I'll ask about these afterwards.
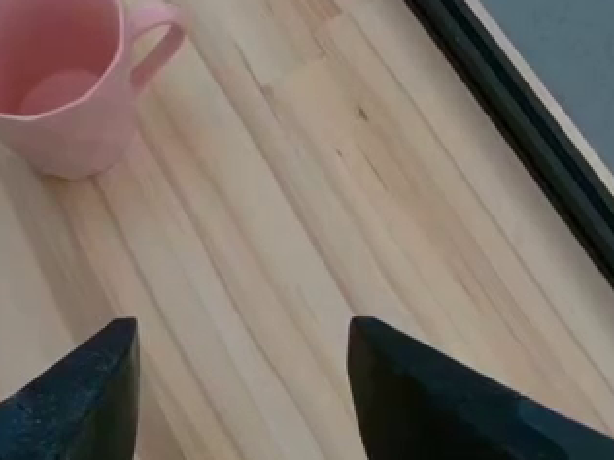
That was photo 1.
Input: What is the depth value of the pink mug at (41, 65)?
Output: 34.8 cm
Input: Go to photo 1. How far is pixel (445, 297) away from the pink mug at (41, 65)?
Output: 26.7 cm
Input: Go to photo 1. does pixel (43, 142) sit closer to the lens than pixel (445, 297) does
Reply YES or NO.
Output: YES
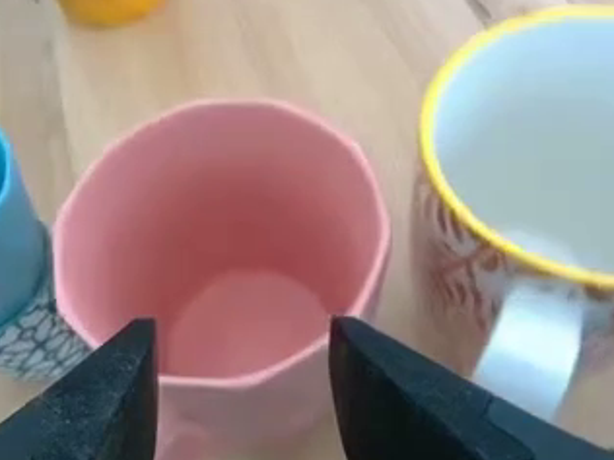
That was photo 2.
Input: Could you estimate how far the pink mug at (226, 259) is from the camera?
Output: 24.1 cm
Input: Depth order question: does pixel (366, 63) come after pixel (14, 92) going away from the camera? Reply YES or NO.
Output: NO
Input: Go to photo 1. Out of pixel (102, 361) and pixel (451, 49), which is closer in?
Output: pixel (102, 361)
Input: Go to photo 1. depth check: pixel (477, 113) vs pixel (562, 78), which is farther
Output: pixel (562, 78)
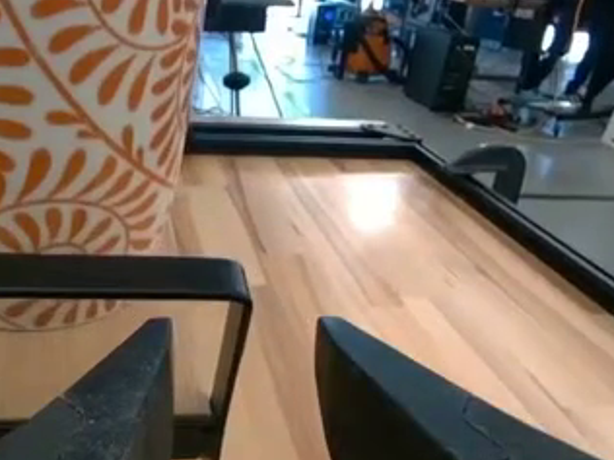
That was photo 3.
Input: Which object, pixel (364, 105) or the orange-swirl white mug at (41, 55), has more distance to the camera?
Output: pixel (364, 105)
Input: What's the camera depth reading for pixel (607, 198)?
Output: 349.5 cm
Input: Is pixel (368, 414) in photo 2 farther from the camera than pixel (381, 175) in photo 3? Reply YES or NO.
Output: NO
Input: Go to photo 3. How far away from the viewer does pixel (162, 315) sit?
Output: 10.9 cm
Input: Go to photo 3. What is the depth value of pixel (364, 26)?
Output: 565.0 cm
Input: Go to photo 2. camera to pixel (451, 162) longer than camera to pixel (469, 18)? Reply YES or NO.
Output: NO
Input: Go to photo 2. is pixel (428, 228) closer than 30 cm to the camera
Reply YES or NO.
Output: YES
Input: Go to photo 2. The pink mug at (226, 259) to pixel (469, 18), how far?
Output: 39.1 cm
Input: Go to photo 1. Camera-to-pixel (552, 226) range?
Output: 39.2 cm
